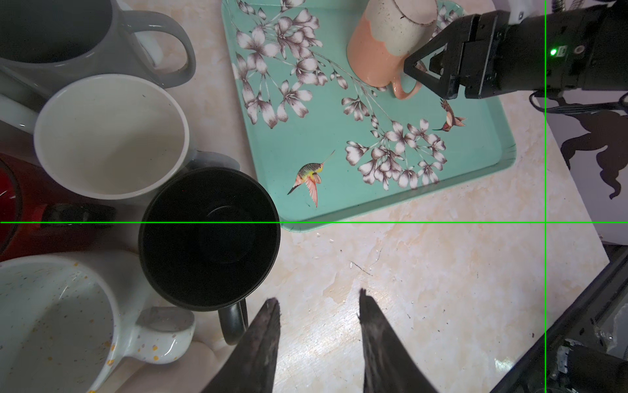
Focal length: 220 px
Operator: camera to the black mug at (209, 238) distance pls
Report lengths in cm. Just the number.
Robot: 23.6
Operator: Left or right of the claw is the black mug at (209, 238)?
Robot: left
